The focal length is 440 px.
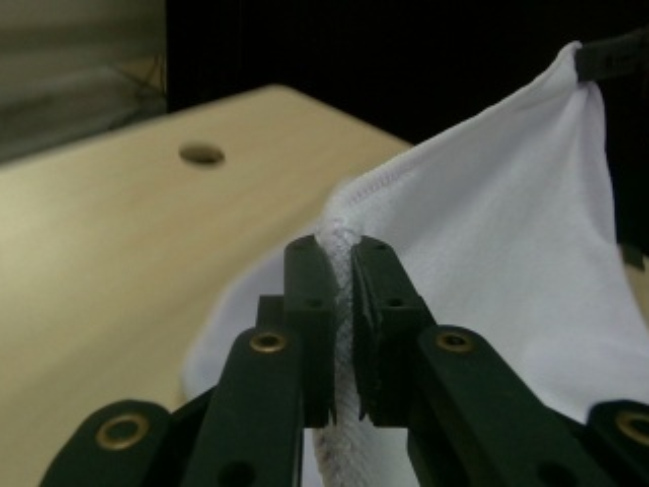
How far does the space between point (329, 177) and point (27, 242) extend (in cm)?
30.1

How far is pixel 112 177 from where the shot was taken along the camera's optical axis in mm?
399

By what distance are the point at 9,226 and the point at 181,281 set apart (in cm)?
14.2

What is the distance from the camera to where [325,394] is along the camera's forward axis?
0.08 meters

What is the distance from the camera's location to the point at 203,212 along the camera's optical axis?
0.39 m

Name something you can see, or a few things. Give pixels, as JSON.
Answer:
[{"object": "hem", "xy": [347, 244]}]

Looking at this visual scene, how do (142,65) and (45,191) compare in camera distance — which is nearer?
(45,191)

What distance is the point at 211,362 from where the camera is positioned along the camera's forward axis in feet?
0.91

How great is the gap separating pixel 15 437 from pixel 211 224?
0.702 ft

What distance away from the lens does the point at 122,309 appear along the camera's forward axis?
29.1 cm

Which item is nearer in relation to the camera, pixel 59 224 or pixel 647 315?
pixel 59 224

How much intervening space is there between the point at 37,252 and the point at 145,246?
7.6 cm

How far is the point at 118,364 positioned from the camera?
260 millimetres

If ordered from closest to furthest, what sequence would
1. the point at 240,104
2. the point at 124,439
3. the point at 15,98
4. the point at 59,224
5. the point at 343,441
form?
the point at 124,439
the point at 343,441
the point at 59,224
the point at 240,104
the point at 15,98

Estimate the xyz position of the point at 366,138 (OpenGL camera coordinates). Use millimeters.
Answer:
(54, 140, -597)

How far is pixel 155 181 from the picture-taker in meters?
0.41

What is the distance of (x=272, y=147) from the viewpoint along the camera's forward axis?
1.699ft

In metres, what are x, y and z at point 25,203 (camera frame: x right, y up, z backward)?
(-0.247, 0.033, -0.344)
